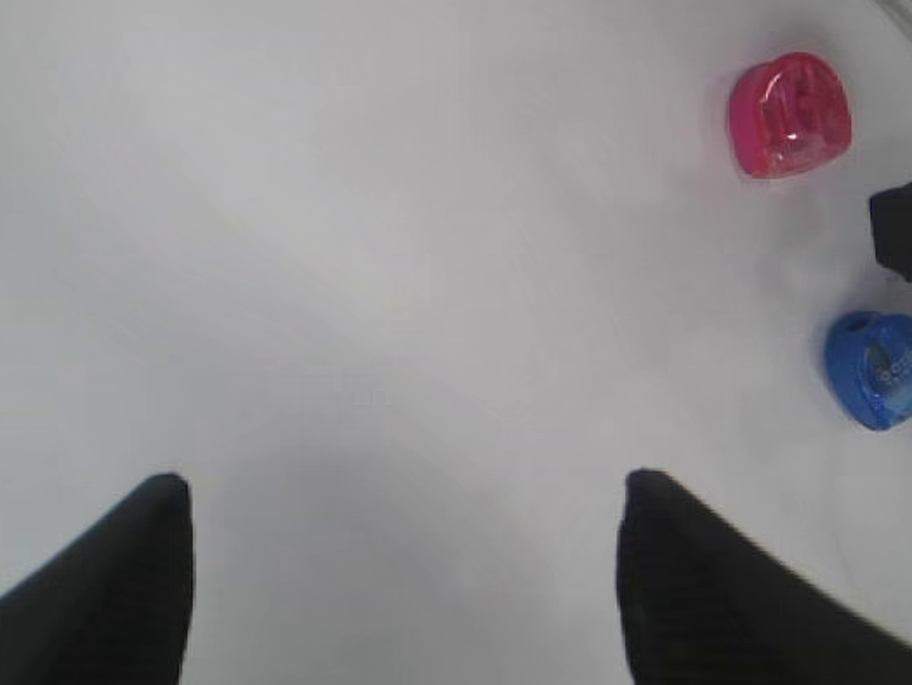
Identify whether the end effector should move up or down in the wrist image to point at the pink sharpener at x=791, y=112.
Answer:
Go up to aim at the pink sharpener at x=791, y=112.
Should the TCP slide left or right to align with the pink sharpener at x=791, y=112?
Answer:
The answer is right.
